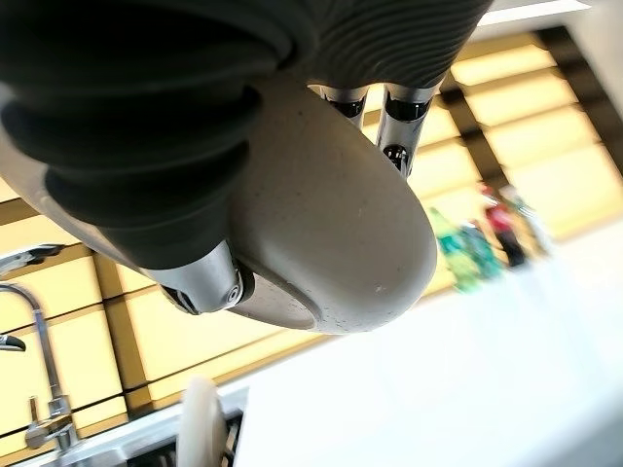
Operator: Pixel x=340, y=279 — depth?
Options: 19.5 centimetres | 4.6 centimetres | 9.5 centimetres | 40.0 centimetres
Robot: 9.5 centimetres
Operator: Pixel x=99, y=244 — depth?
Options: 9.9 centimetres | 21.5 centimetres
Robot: 9.9 centimetres
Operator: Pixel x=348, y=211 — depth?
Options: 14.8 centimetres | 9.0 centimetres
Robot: 9.0 centimetres
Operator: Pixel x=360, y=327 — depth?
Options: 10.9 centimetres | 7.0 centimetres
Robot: 10.9 centimetres
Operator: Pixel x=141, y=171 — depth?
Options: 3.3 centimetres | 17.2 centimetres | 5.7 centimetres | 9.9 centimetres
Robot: 5.7 centimetres
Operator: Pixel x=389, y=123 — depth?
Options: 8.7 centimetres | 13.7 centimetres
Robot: 13.7 centimetres
